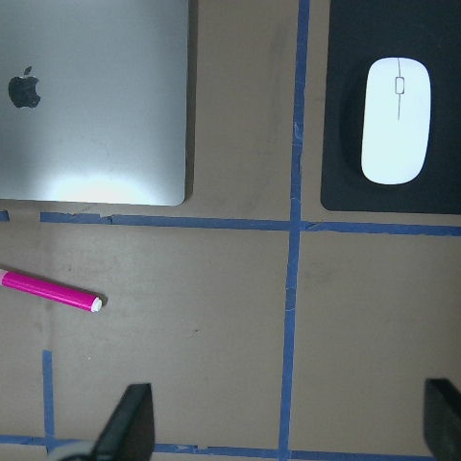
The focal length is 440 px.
right of the claw: the mouse? (yes/no) yes
20 cm forward along the gripper axis — would that still leave it short of the mouse? (yes/no) yes
To get the mouse straight ahead of the gripper, up or down in its camera view? up
